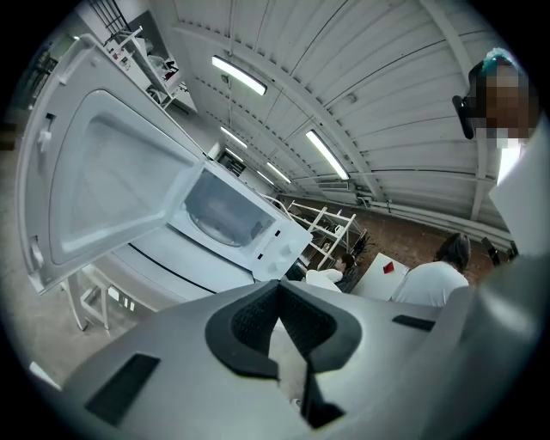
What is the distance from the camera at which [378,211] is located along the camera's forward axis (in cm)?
245.5

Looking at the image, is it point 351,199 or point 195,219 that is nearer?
point 195,219

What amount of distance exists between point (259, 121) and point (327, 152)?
7.437ft

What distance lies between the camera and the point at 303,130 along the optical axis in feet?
7.951

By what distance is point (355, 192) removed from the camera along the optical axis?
9.189ft

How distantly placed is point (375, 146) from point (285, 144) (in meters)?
2.391

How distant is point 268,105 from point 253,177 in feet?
7.629

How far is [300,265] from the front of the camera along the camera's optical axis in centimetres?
185.6

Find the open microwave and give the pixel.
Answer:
(228, 215)

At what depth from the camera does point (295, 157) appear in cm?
354.8

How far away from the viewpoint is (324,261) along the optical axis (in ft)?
7.528

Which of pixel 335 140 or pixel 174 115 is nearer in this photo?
pixel 335 140

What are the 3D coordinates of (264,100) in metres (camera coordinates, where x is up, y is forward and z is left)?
(2.505, 2.201, 0.243)

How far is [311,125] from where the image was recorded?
217.8 centimetres

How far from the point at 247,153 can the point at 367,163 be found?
3554 millimetres

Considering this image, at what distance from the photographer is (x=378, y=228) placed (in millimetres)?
2346

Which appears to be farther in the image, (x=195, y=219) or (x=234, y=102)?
(x=234, y=102)

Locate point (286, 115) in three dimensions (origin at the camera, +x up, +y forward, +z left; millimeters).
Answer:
(2158, 2300, -230)
